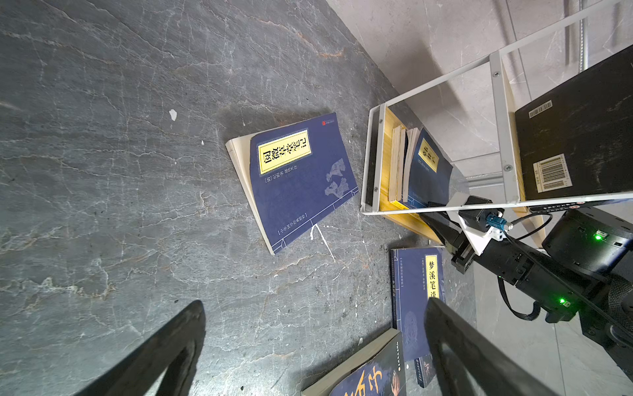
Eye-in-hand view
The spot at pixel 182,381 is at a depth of 81 mm.
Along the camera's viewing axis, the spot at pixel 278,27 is 319 mm out.
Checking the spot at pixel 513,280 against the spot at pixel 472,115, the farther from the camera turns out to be the spot at pixel 472,115.
